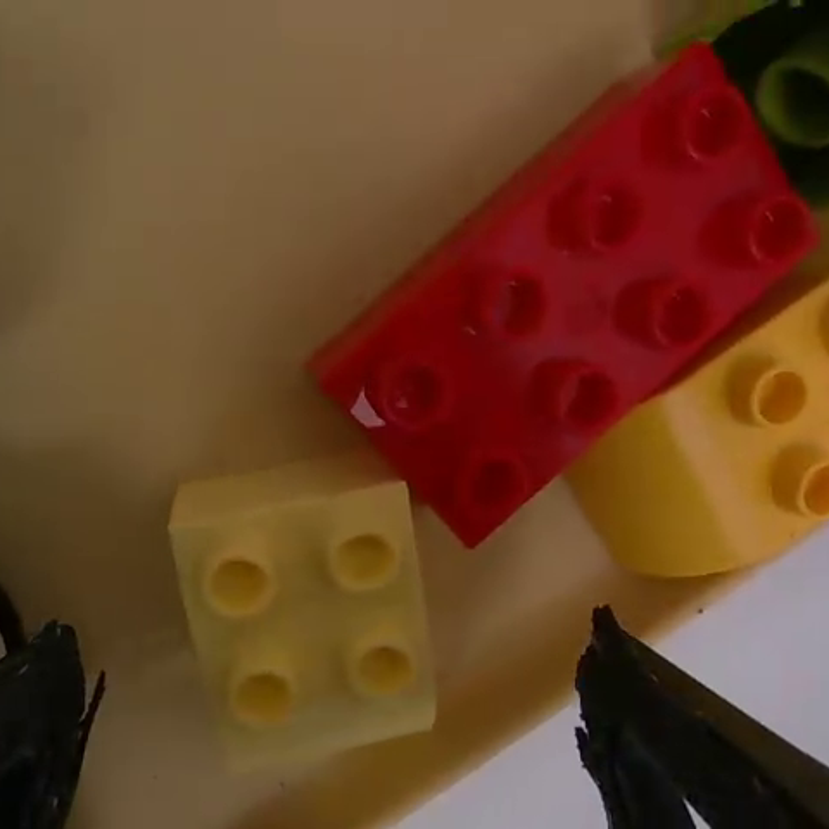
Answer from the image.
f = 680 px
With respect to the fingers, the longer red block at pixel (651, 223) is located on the right.
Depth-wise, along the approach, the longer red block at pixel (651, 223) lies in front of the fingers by 1.9 centimetres.
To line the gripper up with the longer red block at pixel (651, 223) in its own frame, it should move 4.2 centimetres right and 5.8 centimetres up.
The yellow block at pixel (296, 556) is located 1.8 centimetres from the end effector's fingertips.
